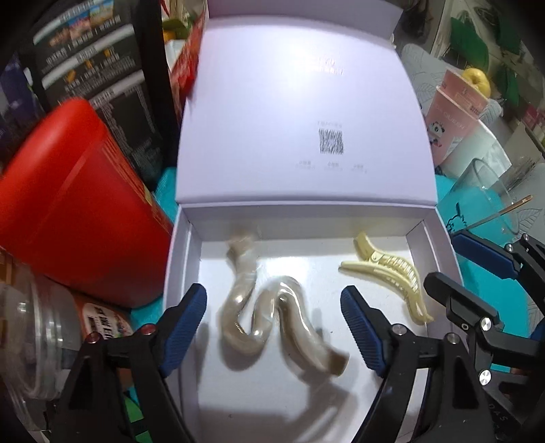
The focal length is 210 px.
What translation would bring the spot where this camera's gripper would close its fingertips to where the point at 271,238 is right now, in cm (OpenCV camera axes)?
(0.0, -2.8, 4.9)

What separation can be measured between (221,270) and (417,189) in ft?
0.60

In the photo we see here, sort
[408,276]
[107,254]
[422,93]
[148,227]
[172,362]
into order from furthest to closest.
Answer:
[422,93]
[408,276]
[148,227]
[107,254]
[172,362]

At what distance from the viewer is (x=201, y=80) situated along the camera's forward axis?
13.3cm

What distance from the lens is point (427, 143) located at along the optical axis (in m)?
0.15

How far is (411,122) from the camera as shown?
14.6 cm

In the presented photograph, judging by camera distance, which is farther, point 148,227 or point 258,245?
point 258,245

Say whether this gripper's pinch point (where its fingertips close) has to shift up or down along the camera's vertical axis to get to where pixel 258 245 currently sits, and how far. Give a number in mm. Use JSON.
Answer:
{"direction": "up", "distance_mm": 22}

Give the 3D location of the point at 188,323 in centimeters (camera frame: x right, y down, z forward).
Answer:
(-3.9, 4.4, 8.6)

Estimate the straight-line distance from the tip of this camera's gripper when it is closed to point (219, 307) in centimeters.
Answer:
5.5

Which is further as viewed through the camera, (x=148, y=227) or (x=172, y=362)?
(x=148, y=227)

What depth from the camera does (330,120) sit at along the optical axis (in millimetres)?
140

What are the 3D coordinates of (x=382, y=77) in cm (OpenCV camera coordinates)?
(11.1, -15.2, 14.5)

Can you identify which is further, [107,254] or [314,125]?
[314,125]

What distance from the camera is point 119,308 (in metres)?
0.13

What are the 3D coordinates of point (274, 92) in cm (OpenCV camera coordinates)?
(0.2, -10.8, 13.7)

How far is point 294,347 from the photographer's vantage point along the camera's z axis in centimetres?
14.1

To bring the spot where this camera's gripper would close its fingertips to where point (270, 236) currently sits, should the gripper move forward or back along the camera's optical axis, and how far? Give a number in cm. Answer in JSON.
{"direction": "forward", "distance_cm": 4.6}

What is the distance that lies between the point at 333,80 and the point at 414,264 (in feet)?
0.64

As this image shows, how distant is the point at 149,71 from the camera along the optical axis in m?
0.12

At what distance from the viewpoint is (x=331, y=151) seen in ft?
0.46

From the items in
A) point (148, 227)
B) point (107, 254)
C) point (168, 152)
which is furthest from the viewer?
point (168, 152)

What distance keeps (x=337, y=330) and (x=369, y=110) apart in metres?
0.18

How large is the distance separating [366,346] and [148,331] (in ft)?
0.31

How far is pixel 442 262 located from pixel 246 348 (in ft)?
0.58

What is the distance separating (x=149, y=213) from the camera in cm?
12.6

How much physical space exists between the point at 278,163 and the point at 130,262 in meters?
0.12
